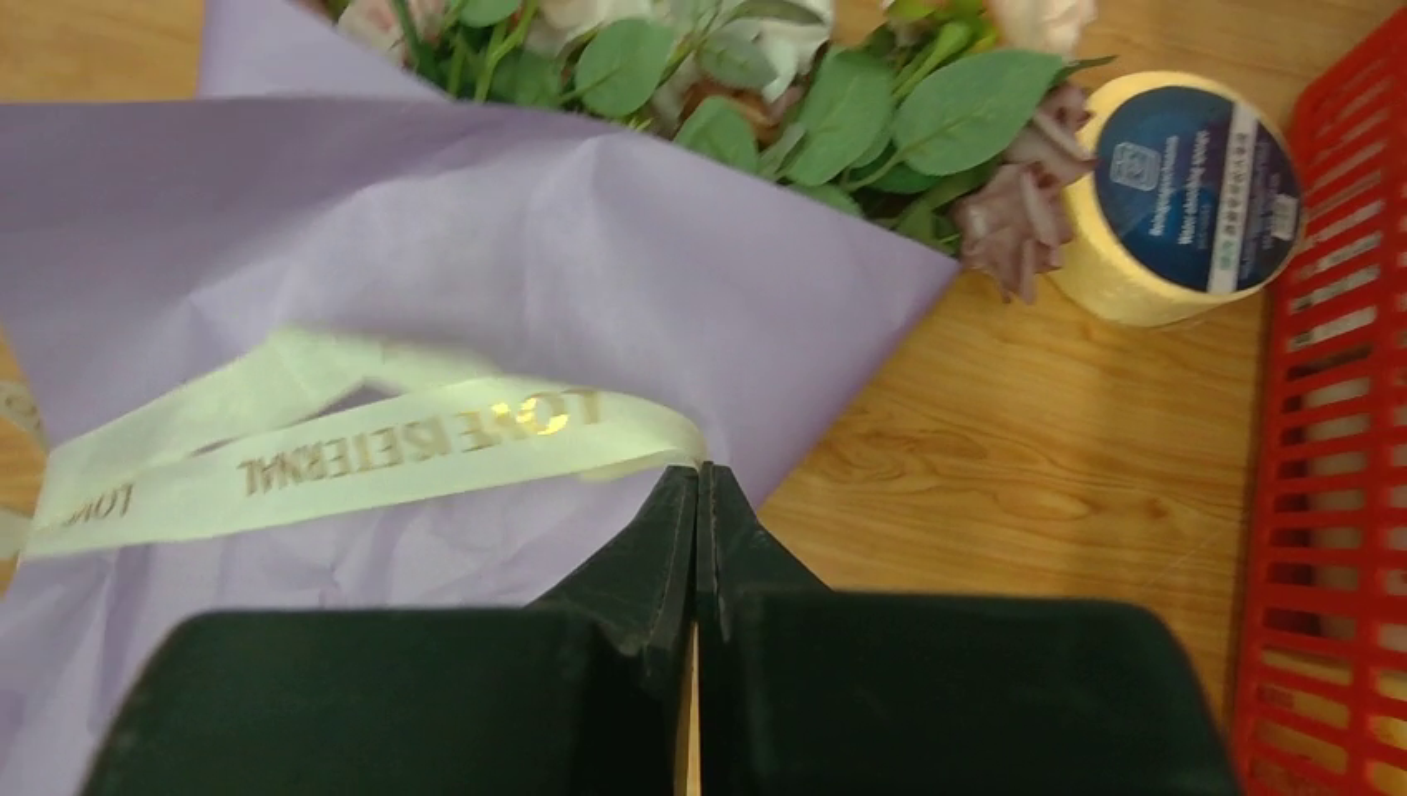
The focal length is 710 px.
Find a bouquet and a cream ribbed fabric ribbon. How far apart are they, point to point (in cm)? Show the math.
Bouquet: at (911, 125), depth ≈ 24.6 cm
Cream ribbed fabric ribbon: at (213, 465), depth ≈ 21.4 cm
Gap in the image plane ≈ 24.9 cm
Depth gap = 24.6 - 21.4 = 3.2 cm
Distance = sqrt(gap in the image plane^2 + depth gap^2) = sqrt(24.9^2 + 3.2^2) = 25.1 cm
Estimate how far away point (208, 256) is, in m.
0.210
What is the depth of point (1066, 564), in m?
0.299
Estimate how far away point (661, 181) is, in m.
0.207
